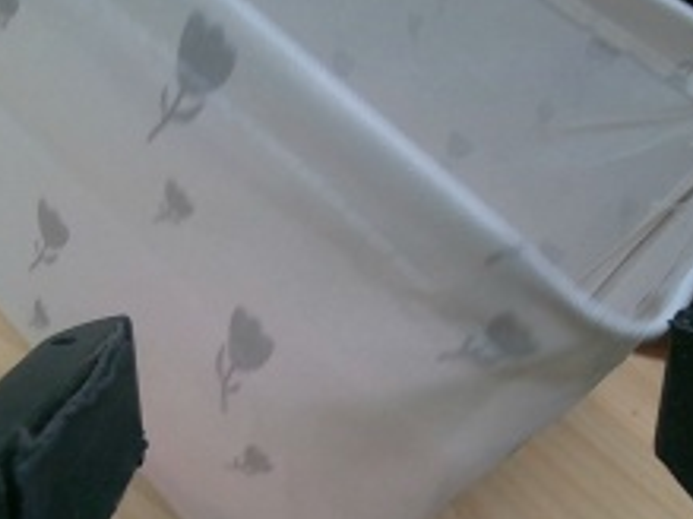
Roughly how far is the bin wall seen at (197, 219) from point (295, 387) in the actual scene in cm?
5 cm
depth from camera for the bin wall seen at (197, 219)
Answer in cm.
19 cm
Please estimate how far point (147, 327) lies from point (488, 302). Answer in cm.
13 cm
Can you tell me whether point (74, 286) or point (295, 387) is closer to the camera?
point (295, 387)
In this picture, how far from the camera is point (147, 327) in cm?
23 cm
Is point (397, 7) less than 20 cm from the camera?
no
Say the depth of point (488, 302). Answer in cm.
15 cm
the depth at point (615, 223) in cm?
40 cm
